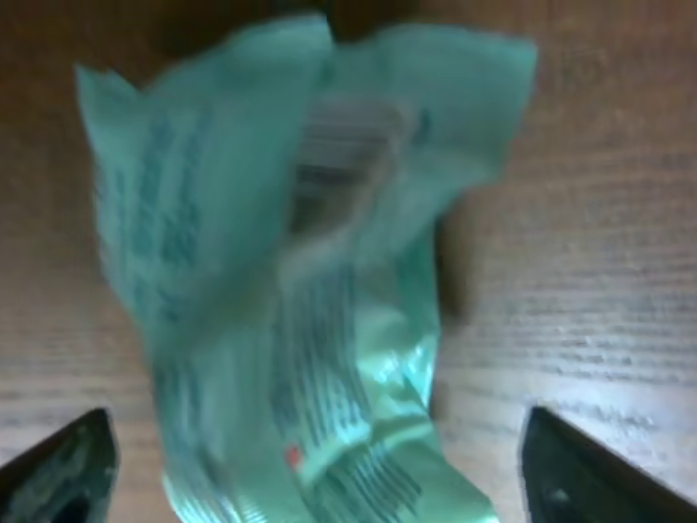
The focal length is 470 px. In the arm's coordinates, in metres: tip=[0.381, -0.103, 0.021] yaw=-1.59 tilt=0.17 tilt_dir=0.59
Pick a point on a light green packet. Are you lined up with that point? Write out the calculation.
Light green packet: at (295, 150)
Going straight down, the gripper lands at: (321, 433)
Error right in the picture: about -0.005 m
Error up in the picture: about 0.056 m
Picture right, in the arm's axes = (cos(yaw), sin(yaw)) = (cos(-1.59), sin(-1.59)) = (-0.019, -1.000)
Picture up, in the arm's axes = (-sin(yaw), cos(yaw)) = (1.000, -0.019)
Move = error right * picture right + error up * picture up = -0.005 * (-0.019, -1.000) + 0.056 * (1.000, -0.019) = (0.056, 0.004) m
Goal = tip + move = (0.381, -0.103) + (0.056, 0.004) = (0.437, -0.099) m
Distance to move = sqrt(0.056^2 + 0.004^2) = 0.056 m
Lined up (within 0.02 m)? 0.056 >= 0.02, so no
